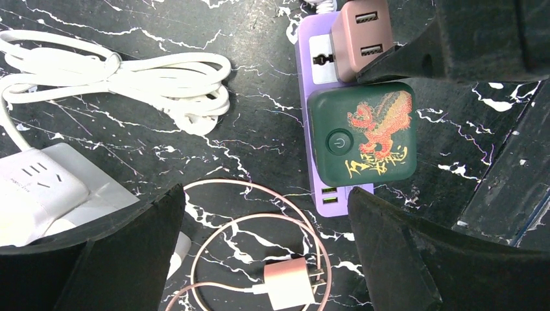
1. If this image were rotated 180 degrees, which side of the gripper would the dark green cube adapter be on, left or right? Format: JSON
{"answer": "left"}
2. If this photo were rotated a quarter turn clockwise, which part would the dark green cube adapter end up in, bottom or top? Format: JSON
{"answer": "bottom"}
